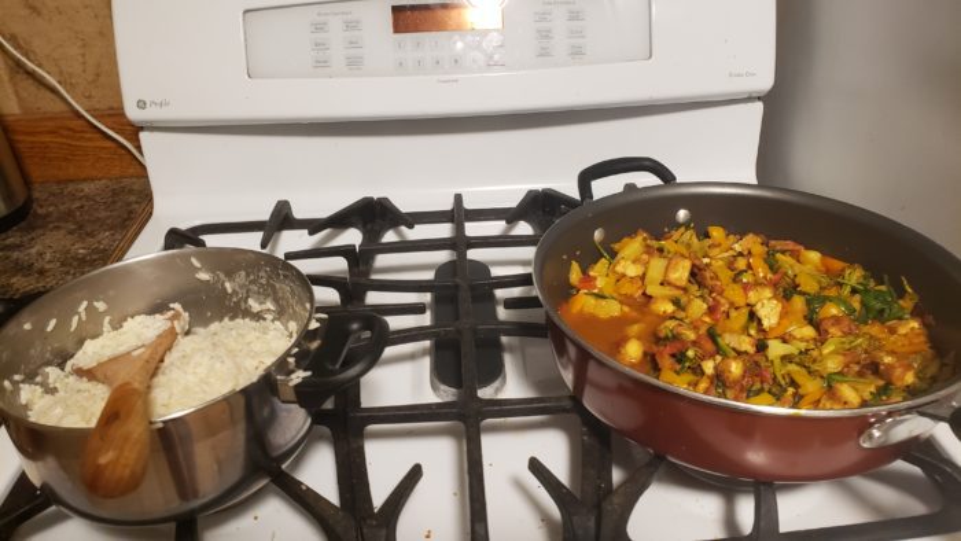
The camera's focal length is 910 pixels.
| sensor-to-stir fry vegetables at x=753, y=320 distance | 27 in |
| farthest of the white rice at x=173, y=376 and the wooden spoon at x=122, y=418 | The white rice |
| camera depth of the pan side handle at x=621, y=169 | 31 in |
